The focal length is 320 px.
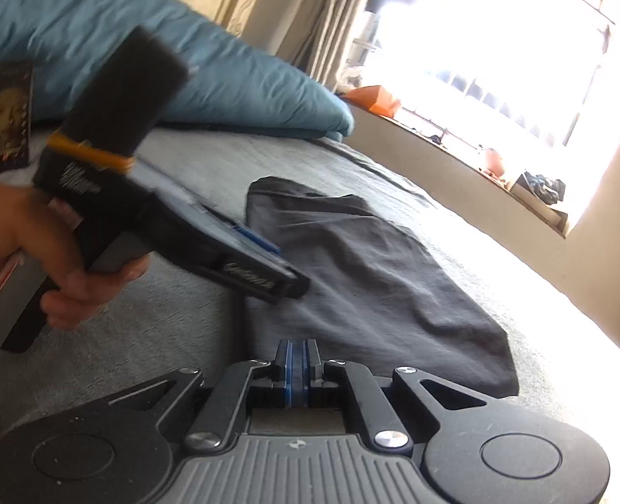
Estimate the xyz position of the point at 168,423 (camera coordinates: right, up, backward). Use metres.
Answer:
(-0.032, -0.038, -0.060)

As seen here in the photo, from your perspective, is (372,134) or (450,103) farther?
(450,103)

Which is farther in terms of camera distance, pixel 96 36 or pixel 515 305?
pixel 515 305

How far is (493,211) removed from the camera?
4.467 feet

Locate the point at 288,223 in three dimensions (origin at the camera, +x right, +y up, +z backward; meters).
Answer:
(-0.019, 0.026, -0.294)

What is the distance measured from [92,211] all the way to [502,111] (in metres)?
2.307

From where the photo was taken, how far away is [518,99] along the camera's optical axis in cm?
164.5

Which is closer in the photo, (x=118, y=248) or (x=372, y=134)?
(x=118, y=248)

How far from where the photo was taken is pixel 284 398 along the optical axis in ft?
0.291

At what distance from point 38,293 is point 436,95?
2.299 m

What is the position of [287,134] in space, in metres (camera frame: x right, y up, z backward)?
(-0.053, 0.291, -0.760)

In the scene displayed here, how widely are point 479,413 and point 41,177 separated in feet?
0.533

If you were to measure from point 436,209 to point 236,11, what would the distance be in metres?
1.062

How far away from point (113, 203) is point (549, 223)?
1729 millimetres

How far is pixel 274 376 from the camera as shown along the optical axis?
98 millimetres

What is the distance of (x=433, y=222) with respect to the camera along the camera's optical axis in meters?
0.665

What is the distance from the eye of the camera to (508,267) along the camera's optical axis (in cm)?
65.5

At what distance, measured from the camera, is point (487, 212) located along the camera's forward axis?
1.378m

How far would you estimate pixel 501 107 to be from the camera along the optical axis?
1713 mm

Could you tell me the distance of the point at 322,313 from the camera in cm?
22.3

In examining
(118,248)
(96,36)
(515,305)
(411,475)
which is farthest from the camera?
(515,305)

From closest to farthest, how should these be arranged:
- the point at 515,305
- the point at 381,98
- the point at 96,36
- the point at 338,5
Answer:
the point at 96,36 → the point at 515,305 → the point at 338,5 → the point at 381,98

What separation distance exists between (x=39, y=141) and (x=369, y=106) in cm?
152.1
